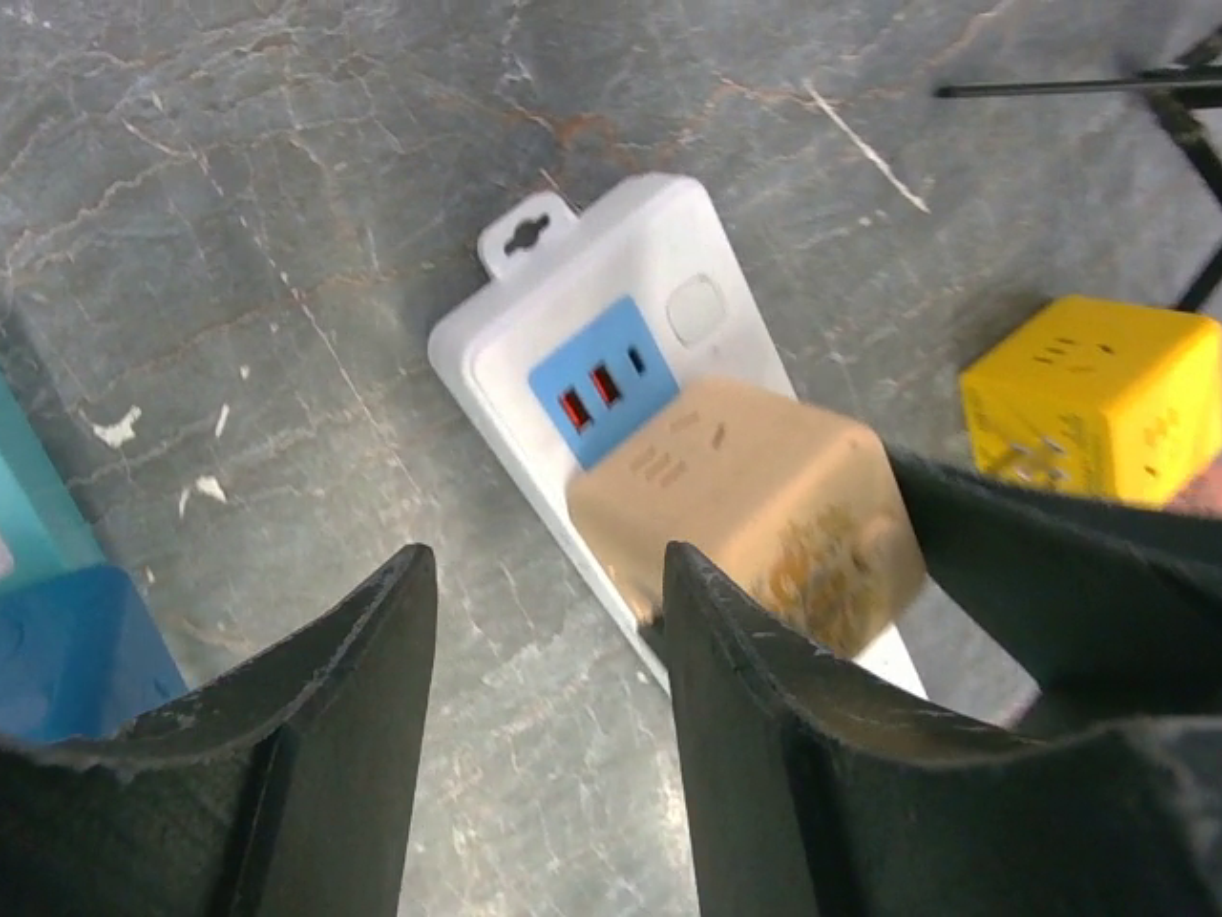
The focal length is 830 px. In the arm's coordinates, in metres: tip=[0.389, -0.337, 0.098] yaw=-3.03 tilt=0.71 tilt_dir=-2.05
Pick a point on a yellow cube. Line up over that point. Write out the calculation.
Yellow cube: at (1095, 398)
Spot straight below the gripper: (411, 445)
Offset right in the picture ≈ 0.215 m
Offset up in the picture ≈ 0.000 m
Picture right, in the arm's axes = (cos(yaw), sin(yaw)) = (cos(-3.03), sin(-3.03)) = (-0.994, -0.111)
Picture up, in the arm's axes = (-sin(yaw), cos(yaw)) = (0.111, -0.994)
Move = offset right × picture right + offset up × picture up = 0.215 × (-0.994, -0.111) + 0.000 × (0.111, -0.994) = (-0.214, -0.024) m
Goal = tip + move = (0.389, -0.337) + (-0.214, -0.024) = (0.175, -0.361) m
Length of the move = √((-0.214)² + (-0.024)²) = 0.215 m
Lined up already (within 0.02 m)? 0.215 ≥ 0.02, so no
